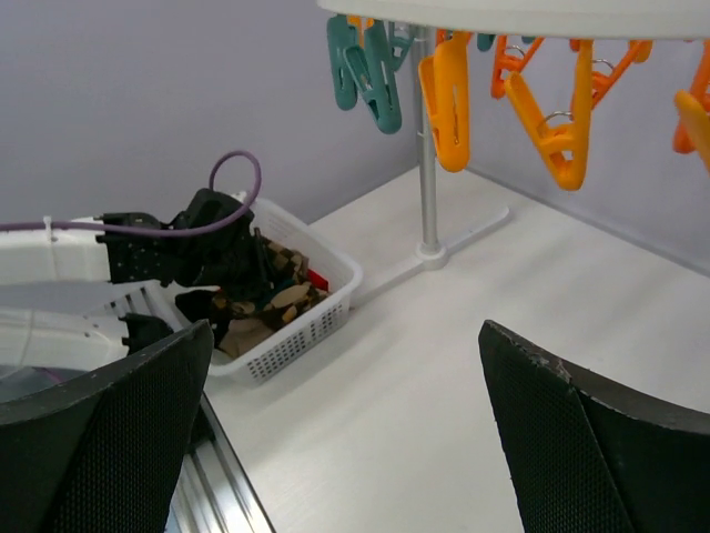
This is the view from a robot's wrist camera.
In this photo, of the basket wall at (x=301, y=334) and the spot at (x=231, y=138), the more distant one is the spot at (x=231, y=138).
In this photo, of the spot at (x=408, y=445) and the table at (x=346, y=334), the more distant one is the table at (x=346, y=334).
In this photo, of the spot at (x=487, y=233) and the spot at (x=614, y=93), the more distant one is the spot at (x=487, y=233).
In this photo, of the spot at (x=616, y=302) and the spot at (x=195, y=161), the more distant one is the spot at (x=195, y=161).
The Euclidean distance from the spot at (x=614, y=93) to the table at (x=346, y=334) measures twenty-two inches.
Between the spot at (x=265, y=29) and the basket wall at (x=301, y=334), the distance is twenty-one inches.
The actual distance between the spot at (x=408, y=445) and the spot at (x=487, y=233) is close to seventeen inches.
